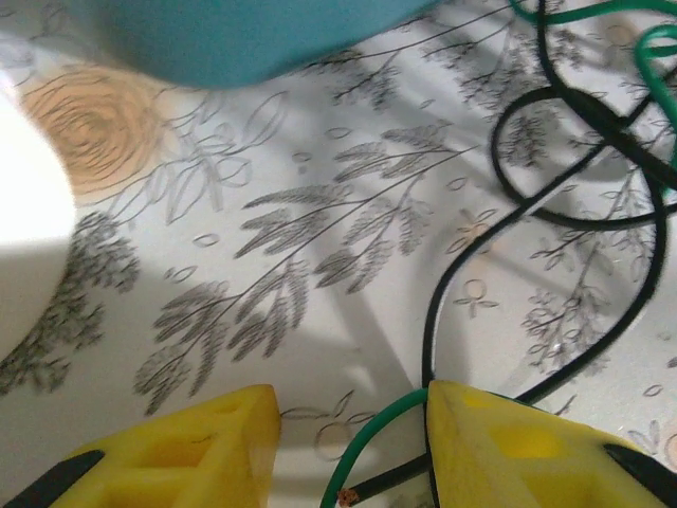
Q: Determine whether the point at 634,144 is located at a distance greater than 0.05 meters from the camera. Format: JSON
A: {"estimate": true}
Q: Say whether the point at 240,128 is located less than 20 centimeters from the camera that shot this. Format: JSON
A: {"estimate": true}
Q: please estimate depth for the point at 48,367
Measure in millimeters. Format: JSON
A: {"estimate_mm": 93}
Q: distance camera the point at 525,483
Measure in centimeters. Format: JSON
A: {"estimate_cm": 5.7}
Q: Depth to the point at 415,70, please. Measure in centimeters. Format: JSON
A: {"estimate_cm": 12.7}
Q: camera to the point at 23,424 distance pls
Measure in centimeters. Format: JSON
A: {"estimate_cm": 9.0}
